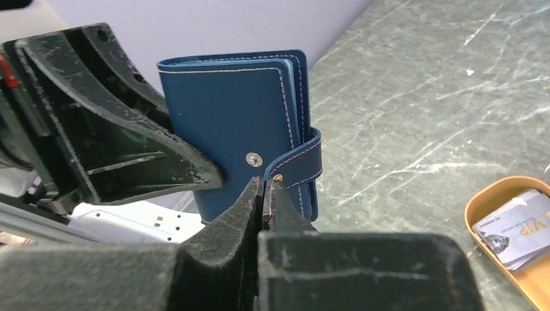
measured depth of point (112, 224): 48.2 cm
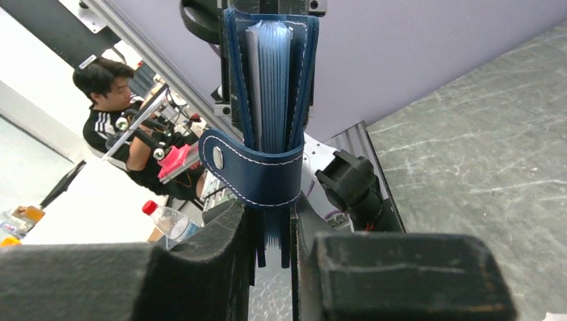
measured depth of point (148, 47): 61.6 cm
